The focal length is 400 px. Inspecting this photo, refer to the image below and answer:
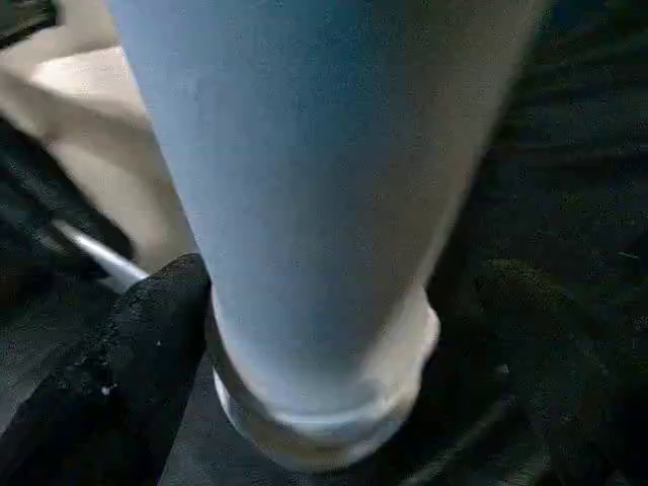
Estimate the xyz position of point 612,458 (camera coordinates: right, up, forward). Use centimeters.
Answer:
(4.3, -3.2, 6.0)

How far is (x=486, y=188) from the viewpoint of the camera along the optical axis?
0.18m

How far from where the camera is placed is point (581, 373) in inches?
2.67

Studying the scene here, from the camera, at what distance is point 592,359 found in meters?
0.07

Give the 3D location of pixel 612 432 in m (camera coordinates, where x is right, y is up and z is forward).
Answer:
(0.044, -0.028, 0.061)

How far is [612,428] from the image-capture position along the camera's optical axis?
0.06 meters

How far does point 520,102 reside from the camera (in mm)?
222

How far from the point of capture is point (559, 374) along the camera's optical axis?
71 millimetres

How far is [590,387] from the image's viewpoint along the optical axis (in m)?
0.07

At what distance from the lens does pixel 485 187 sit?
0.18m

